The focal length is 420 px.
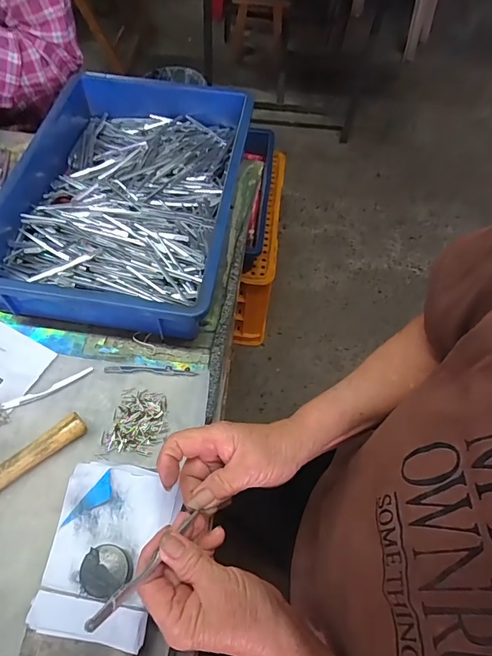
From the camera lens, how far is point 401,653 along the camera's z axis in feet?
0.754

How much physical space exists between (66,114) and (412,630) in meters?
0.785

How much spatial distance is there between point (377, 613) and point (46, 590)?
0.838 ft

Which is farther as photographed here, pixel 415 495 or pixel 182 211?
pixel 182 211

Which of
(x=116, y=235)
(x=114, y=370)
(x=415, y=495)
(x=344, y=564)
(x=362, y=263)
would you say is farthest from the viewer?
(x=362, y=263)

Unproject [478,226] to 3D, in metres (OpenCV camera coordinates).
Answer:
(0.734, -0.317, 1.399)

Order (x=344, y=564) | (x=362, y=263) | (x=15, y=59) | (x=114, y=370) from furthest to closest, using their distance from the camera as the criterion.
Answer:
1. (x=362, y=263)
2. (x=15, y=59)
3. (x=114, y=370)
4. (x=344, y=564)

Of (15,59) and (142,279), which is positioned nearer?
(142,279)

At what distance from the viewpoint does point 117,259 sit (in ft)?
1.703

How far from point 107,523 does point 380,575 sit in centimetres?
22.5

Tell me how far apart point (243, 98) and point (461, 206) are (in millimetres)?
1011

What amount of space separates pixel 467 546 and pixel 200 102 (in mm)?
672

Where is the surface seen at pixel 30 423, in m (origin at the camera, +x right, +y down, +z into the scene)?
(-0.232, 0.103, 0.433)

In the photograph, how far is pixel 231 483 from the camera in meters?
0.310

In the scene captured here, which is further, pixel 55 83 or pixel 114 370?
pixel 55 83

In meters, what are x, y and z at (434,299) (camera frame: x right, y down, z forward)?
(0.155, -0.022, 0.356)

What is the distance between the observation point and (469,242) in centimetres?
35.9

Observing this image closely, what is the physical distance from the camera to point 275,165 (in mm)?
1121

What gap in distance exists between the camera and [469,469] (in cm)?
22.9

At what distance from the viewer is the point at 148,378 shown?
475mm

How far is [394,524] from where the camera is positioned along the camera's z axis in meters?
0.261

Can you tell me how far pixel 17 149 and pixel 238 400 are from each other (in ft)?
2.238

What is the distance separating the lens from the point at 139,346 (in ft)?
1.628
